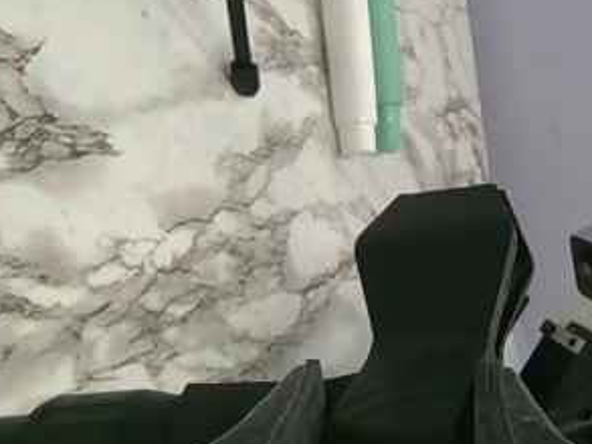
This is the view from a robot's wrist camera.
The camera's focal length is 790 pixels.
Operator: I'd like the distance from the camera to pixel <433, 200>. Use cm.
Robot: Estimated at 18.0 cm.
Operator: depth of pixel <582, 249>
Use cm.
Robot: I'd estimate 43.1 cm.
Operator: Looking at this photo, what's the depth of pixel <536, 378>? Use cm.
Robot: 43.9 cm.
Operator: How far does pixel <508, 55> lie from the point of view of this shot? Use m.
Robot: I'd estimate 0.900 m.
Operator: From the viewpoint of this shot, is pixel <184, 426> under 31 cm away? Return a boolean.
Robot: true
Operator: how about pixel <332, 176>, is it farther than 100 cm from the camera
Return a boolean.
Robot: false
